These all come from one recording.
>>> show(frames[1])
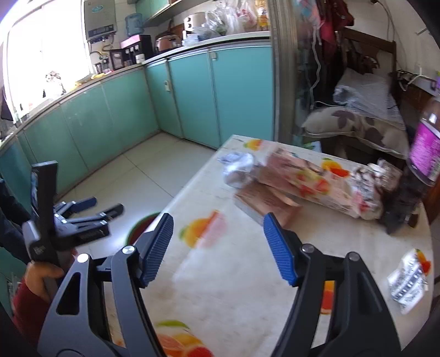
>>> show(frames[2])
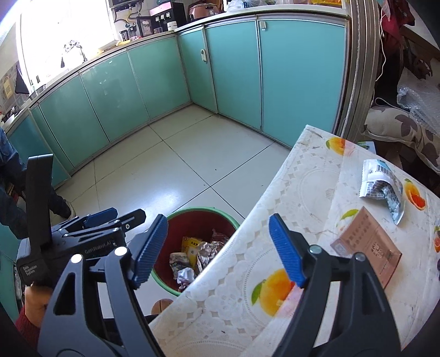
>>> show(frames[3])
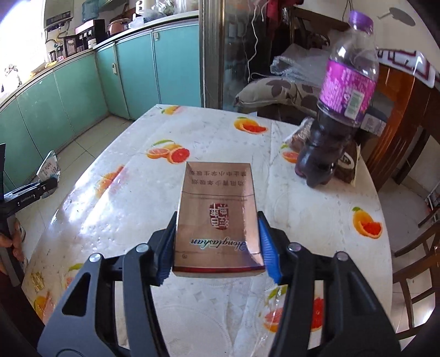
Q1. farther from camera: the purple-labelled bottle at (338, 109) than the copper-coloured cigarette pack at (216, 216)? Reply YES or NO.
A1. YES.

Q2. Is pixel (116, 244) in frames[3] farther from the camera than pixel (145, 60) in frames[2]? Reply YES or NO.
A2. NO.

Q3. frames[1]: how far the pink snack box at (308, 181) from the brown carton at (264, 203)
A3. 6.8 centimeters.

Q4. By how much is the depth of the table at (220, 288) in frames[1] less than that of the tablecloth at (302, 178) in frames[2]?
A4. 4.0 centimeters.

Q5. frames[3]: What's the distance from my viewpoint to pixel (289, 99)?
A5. 54.6 centimeters.

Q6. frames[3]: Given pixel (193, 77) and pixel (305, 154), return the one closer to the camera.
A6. Pixel (305, 154).

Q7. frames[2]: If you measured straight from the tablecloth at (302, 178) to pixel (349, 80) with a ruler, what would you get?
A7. 31.6 centimeters.

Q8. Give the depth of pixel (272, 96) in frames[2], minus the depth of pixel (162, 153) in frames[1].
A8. -53.5 centimeters.

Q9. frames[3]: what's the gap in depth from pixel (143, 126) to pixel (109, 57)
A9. 53.2 centimeters.

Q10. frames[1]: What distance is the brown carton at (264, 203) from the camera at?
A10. 22.6 centimeters.

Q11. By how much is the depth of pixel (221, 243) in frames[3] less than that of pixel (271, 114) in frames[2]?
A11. 74.0 centimeters.

